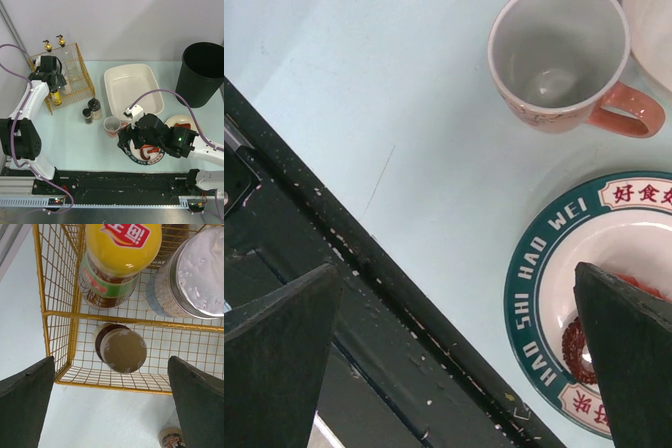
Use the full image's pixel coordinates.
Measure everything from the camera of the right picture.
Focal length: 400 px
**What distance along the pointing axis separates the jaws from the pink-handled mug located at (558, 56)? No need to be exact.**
21 centimeters

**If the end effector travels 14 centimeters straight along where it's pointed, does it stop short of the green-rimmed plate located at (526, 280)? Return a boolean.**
false

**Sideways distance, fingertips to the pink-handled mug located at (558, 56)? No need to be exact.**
right 8 centimeters

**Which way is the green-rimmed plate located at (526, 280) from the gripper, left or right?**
right

